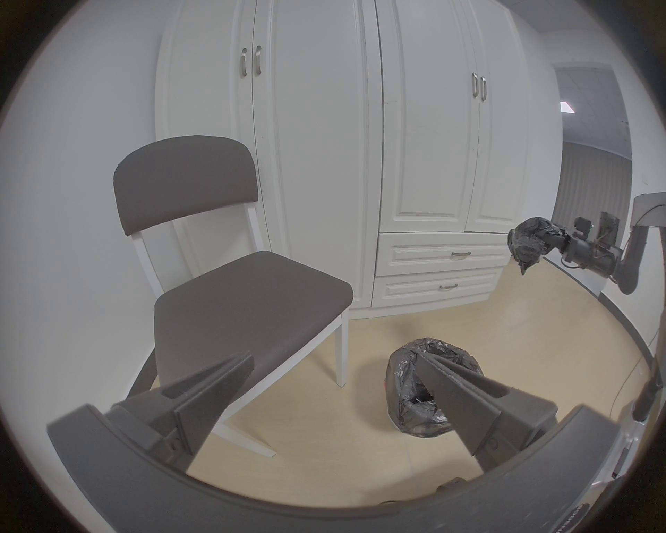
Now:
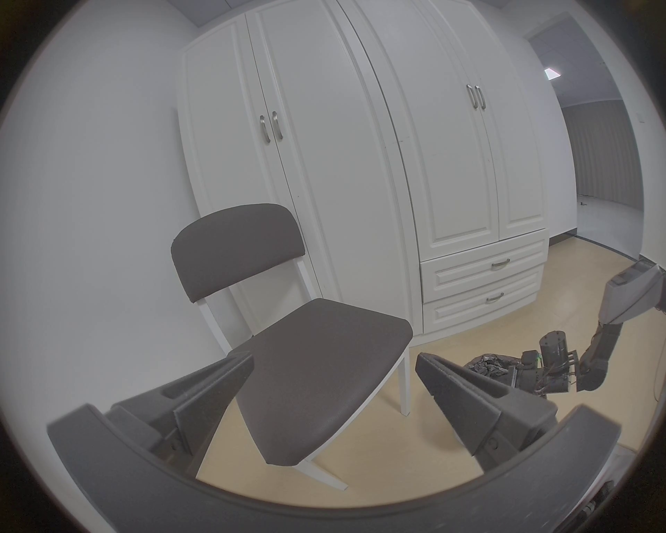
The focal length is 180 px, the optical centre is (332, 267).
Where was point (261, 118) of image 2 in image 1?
[244, 50]
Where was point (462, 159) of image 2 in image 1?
[446, 140]
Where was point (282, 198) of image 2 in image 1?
[245, 136]
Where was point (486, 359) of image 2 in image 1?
[428, 343]
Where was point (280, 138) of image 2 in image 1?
[257, 74]
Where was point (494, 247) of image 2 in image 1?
[458, 236]
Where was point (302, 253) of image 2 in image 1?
[254, 199]
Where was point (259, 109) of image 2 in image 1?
[244, 41]
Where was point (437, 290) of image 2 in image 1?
[392, 266]
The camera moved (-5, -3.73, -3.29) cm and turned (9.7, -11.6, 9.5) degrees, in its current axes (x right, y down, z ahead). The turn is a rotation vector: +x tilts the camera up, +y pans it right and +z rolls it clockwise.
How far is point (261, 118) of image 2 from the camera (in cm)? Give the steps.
In image 1: (244, 50)
Lens distortion: too large to triangulate
Estimated depth ≈ 48.8 cm
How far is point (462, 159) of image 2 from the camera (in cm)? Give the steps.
In image 1: (446, 140)
Lens distortion: too large to triangulate
Estimated depth ≈ 50.7 cm
